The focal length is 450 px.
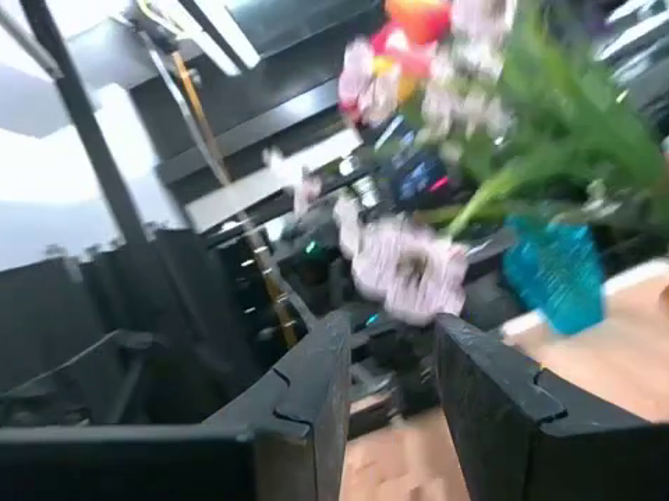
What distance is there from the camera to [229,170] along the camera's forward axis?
360.6 cm

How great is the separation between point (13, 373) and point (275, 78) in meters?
2.577

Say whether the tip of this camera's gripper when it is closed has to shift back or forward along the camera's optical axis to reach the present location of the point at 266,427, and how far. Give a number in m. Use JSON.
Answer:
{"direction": "back", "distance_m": 0.051}

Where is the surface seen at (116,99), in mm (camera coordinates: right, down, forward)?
(-1715, -1193, 3618)

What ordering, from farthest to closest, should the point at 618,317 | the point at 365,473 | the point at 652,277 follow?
the point at 365,473, the point at 652,277, the point at 618,317

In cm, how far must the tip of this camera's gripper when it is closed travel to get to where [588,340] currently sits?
38.9

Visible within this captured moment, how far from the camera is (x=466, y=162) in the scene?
9.07 inches

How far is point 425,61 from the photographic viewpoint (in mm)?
254

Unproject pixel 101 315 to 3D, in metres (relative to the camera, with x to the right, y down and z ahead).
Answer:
(-1.280, 0.356, 2.529)

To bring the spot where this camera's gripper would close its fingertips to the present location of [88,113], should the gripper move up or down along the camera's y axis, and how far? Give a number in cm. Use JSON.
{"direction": "up", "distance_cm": 26.4}

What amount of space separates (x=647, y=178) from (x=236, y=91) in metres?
3.670

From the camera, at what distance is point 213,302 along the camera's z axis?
3.025 m

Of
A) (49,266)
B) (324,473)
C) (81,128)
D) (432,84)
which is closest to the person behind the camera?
(324,473)

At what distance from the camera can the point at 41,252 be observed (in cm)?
243.8

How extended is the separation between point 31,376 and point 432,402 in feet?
6.853

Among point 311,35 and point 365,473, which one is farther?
point 311,35

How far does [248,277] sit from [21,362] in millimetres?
1705

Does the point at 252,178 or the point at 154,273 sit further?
the point at 252,178

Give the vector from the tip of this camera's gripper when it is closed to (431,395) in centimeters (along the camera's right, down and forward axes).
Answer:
(15.5, 23.8, 67.7)

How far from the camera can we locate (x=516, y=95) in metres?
0.208

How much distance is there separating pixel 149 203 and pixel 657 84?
3.938 m

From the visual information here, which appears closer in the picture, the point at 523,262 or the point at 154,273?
the point at 523,262

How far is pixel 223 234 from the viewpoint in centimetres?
361.2

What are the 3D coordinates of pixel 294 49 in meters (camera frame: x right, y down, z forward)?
(-0.304, -1.561, 3.502)

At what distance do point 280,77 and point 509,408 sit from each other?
3.743 meters

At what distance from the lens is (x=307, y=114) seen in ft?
11.507

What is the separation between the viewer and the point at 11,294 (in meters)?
2.204
